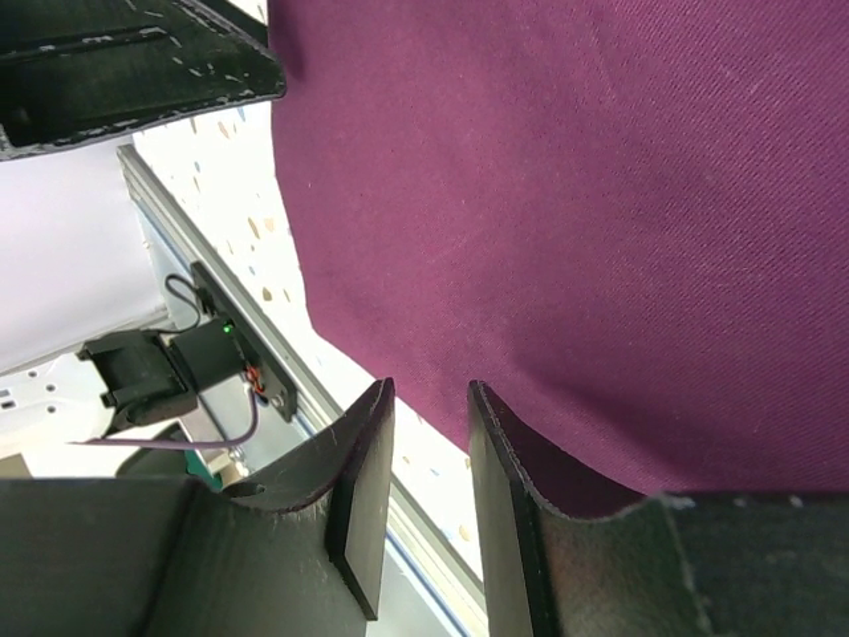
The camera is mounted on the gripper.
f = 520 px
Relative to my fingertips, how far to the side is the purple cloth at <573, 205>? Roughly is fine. Right 0.03 m.
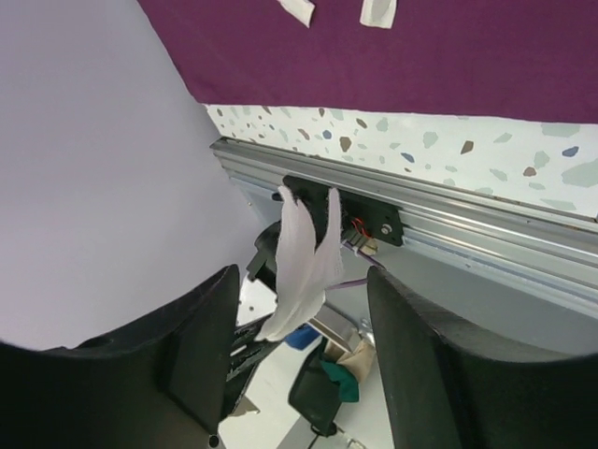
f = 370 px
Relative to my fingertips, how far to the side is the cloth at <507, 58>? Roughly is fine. Right 0.13 m.
